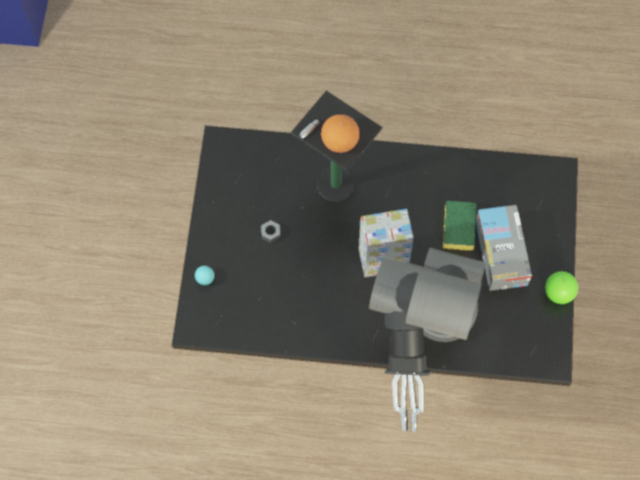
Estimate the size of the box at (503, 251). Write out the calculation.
True size ≈ 17.1 cm
Opposite edges: (495, 208), (511, 287)
Apparent size = √((511 − 495)² + (287 − 208)²) = 81 px
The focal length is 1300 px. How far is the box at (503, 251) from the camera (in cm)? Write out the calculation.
Depth = focal length × true size / apparent size = 1300 × 17.1 / 81 = 274.4 cm
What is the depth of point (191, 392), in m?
3.592
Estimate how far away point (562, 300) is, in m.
2.715
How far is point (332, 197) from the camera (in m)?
2.843
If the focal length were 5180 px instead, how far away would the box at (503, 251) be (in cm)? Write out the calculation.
Depth = focal length × true size / apparent size = 5180 × 17.1 / 81 = 1093.6 cm
